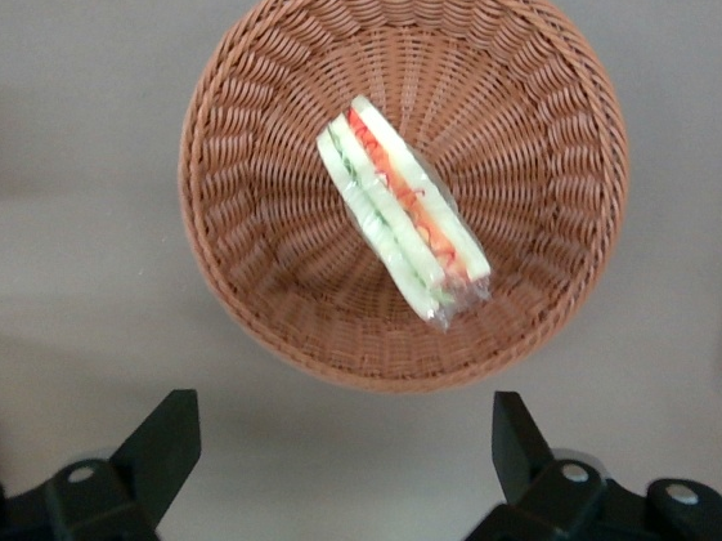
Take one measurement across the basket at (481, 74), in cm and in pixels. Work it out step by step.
Actual size: about 28.6 cm
Edges: (179, 170), (627, 170)
Size in the image = 627 - 179 = 448 px
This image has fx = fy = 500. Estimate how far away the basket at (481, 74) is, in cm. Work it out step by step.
Depth = focal length * actual size / size in the image = 500 * 28.6 / 448 = 31.9 cm
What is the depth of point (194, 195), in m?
0.325
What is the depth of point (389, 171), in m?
0.298
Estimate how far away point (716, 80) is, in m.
0.355
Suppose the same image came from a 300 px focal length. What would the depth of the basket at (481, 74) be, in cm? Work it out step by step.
Depth = focal length * actual size / size in the image = 300 * 28.6 / 448 = 19.2 cm
